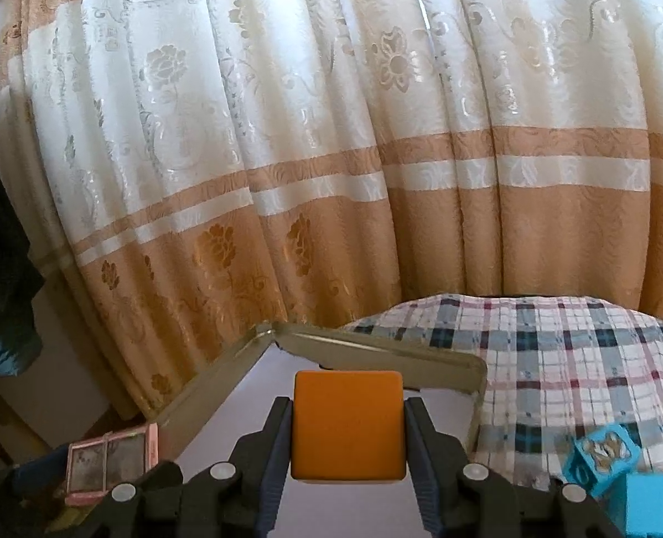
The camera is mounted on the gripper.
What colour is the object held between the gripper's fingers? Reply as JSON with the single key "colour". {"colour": "orange"}
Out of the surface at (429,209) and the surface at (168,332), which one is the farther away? My answer is the surface at (168,332).
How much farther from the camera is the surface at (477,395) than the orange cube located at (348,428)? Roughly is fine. Roughly 3 inches farther from the camera.
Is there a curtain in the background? Yes, a curtain hangs across the background.
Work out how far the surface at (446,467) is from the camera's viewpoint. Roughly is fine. The surface at (446,467) sits about 3 inches away.
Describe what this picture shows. A black gripper holds an orange block above a shallow tray with a pale inside, with a checked cloth and blue objects to the right and a patterned curtain behind.
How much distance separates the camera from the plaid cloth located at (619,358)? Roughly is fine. 8 inches.
